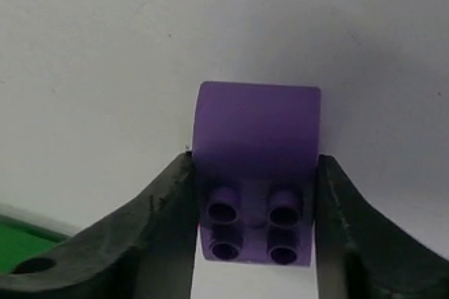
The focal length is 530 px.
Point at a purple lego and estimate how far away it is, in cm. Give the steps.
Pixel: (254, 130)
Endpoints: (197, 170), (314, 176)
Apparent size = √((314 - 197)² + (176 - 170)²) = 117 px
Real size ≈ 2.8 cm
Distance = focal length × real size / apparent size = 530 × 2.8 / 117 = 12.7 cm
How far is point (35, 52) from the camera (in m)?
0.139
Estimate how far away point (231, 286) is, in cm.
19.6
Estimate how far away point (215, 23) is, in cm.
13.0
